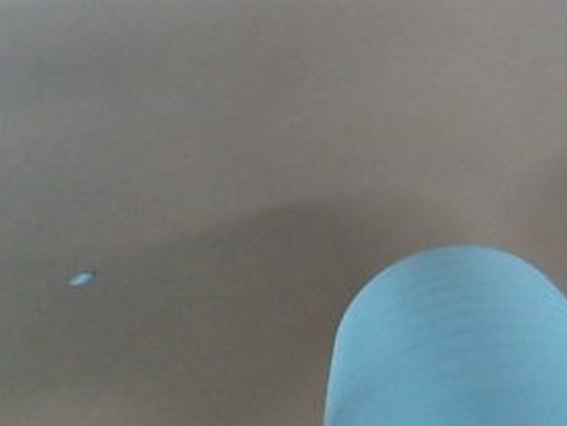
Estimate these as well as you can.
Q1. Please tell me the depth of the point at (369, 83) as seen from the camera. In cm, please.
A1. 25.4 cm

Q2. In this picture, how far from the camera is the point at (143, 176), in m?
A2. 0.280 m

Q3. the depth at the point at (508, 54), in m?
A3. 0.243 m

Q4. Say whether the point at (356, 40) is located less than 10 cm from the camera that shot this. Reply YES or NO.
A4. NO

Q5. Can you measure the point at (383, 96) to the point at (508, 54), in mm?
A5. 41 mm

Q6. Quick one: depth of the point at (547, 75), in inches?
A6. 9.6 in

